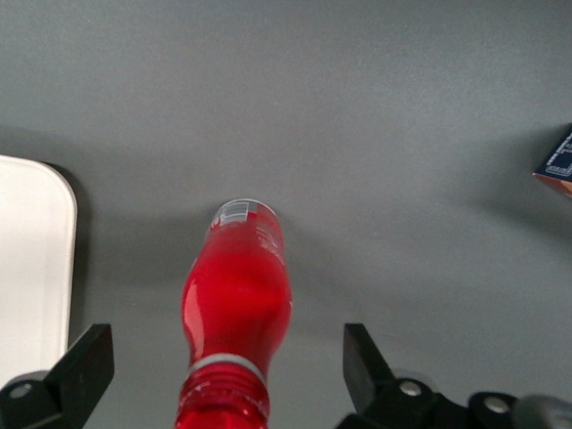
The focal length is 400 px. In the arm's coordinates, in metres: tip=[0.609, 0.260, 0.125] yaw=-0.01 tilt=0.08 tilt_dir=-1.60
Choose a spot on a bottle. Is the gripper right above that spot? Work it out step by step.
Bottle: pixel (236, 307)
Going straight down, the gripper lands at: (223, 331)
Error right in the image ≈ 0.005 m
Error up in the image ≈ 0.010 m
Image right, in the arm's axes = (cos(yaw), sin(yaw)) = (cos(-0.01), sin(-0.01)) = (1.000, -0.010)
Image up, in the arm's axes = (-sin(yaw), cos(yaw)) = (0.010, 1.000)
Move = error right × image right + error up × image up = 0.005 × (1.000, -0.010) + 0.010 × (0.010, 1.000) = (0.005, 0.010) m
Target = tip + move = (0.609, 0.260) + (0.005, 0.010) = (0.614, 0.270) m
Distance to move = √(0.005² + 0.010²) = 0.011 m
Lined up (within 0.02 m)? 0.011 < 0.02, so yes
